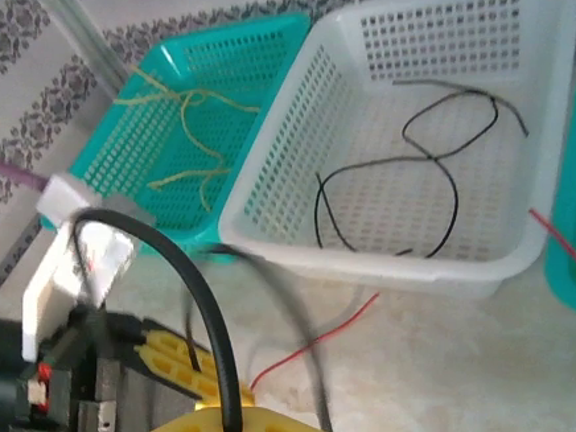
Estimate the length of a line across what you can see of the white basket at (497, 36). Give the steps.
Physical size ≈ 27.3 cm
Opposite edges: (274, 100), (560, 144)
Apparent size = √((560 - 274)² + (144 - 100)²) = 289 px
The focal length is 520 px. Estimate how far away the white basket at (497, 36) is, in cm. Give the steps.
Depth = focal length × physical size / apparent size = 520 × 27.3 / 289 = 49.1 cm
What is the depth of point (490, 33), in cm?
54.3
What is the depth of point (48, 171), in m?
0.90
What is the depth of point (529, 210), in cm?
34.8
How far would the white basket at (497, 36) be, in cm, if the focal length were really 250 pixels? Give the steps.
Depth = focal length × physical size / apparent size = 250 × 27.3 / 289 = 23.6 cm
